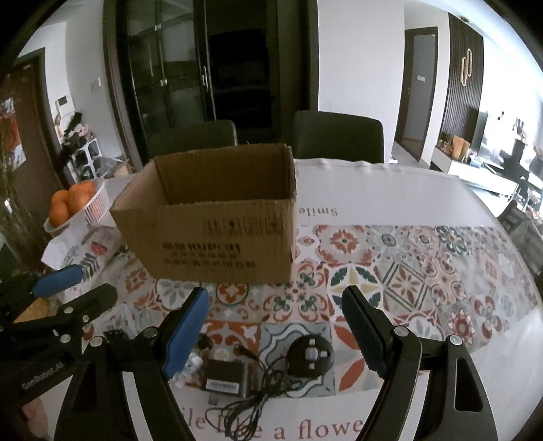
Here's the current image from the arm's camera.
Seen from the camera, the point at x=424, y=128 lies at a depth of 86 inches.
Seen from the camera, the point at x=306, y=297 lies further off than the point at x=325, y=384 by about 3 inches.
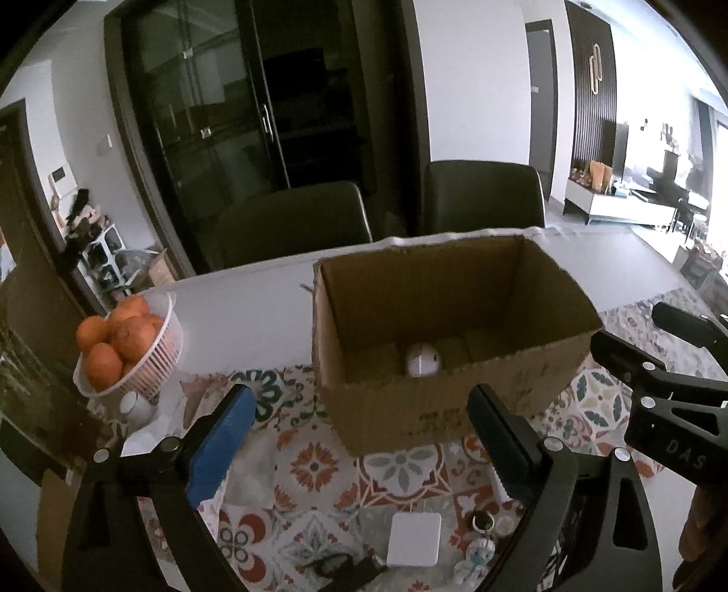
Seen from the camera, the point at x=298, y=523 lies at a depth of 8 inches.
